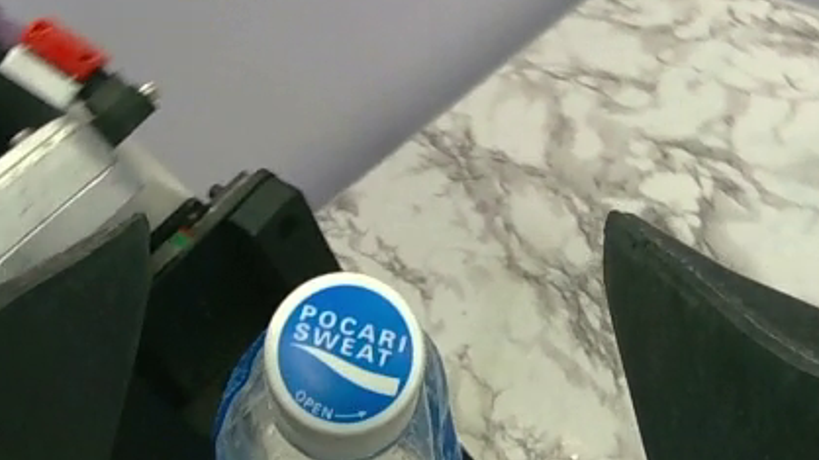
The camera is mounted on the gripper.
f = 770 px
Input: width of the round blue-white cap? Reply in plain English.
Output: From the image, the width of the round blue-white cap is estimated at 2.9 cm.
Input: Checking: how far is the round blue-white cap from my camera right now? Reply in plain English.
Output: The scene depth at the round blue-white cap is 14.1 cm.
